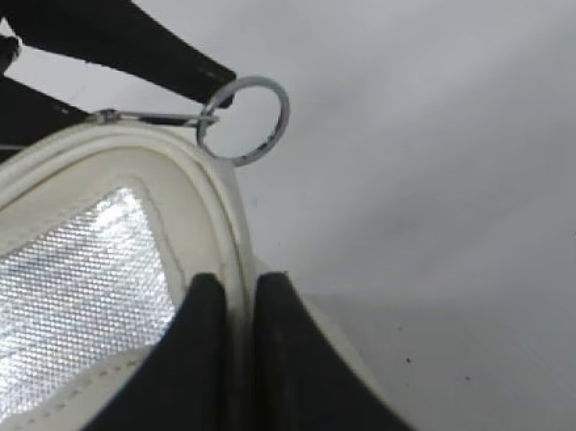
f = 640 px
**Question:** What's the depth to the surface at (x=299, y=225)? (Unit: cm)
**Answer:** Somewhere near 26.8 cm.

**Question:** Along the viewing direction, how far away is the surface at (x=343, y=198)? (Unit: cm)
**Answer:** The depth is 26.6 cm.

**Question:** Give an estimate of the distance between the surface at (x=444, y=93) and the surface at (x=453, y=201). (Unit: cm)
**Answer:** About 4.9 cm apart.

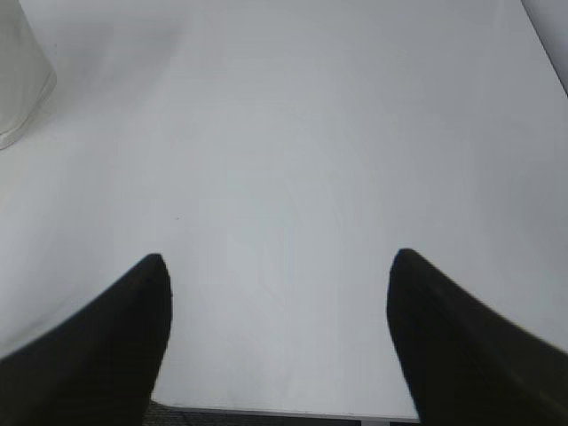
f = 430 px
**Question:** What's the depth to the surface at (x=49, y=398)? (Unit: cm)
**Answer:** Somewhere near 6.2 cm.

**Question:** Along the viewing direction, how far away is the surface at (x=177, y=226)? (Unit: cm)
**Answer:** The depth is 39.1 cm.

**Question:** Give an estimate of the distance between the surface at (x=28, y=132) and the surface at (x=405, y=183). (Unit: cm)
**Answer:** About 39.1 cm apart.

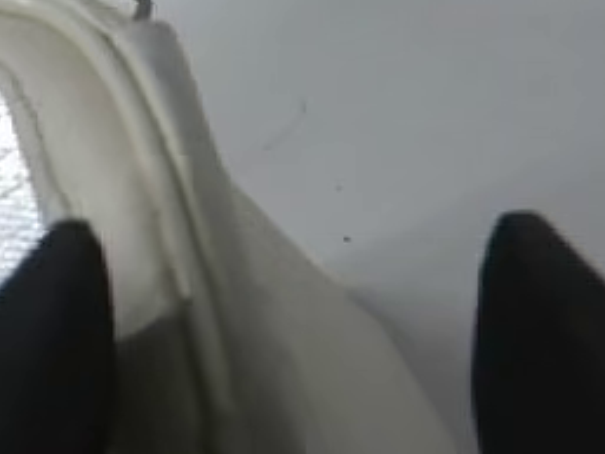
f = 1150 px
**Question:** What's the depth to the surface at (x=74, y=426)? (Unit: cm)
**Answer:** Somewhere near 10.4 cm.

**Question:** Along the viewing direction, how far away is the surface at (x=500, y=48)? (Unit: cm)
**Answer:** The depth is 27.4 cm.

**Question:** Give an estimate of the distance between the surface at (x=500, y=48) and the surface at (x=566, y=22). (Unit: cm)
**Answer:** About 1.7 cm apart.

